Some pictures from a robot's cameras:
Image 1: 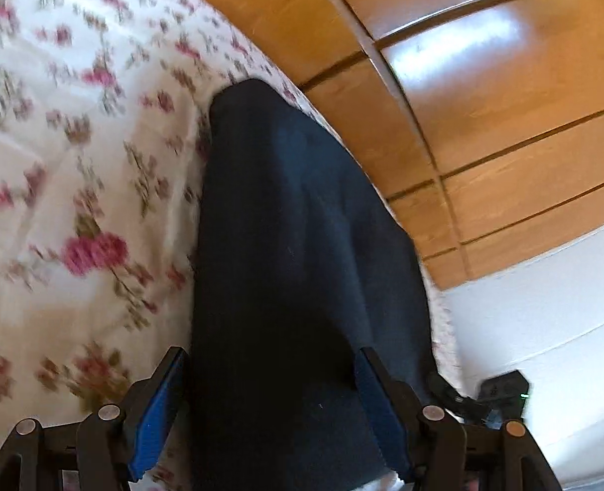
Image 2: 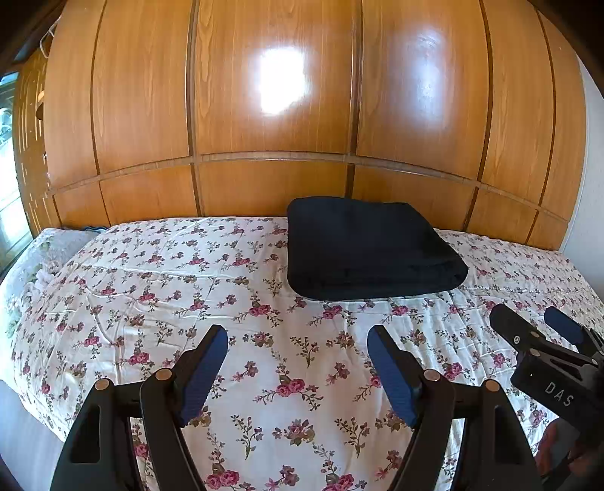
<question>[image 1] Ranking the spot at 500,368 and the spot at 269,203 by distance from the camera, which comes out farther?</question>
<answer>spot at 500,368</answer>
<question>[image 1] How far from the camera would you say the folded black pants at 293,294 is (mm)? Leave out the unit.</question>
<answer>126</answer>
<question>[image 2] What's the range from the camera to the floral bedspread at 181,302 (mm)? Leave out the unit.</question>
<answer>315</answer>
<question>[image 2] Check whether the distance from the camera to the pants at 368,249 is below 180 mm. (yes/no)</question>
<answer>No</answer>
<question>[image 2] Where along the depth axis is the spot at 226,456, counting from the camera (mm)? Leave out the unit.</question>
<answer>148</answer>
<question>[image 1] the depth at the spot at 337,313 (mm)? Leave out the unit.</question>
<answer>139</answer>
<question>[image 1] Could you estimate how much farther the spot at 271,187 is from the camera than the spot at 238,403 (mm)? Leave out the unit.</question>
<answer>46</answer>
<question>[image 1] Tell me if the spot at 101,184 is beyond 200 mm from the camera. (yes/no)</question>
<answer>No</answer>
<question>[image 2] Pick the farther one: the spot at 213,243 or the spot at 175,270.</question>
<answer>spot at 213,243</answer>
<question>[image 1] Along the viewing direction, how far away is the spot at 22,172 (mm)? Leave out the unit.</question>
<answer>80</answer>
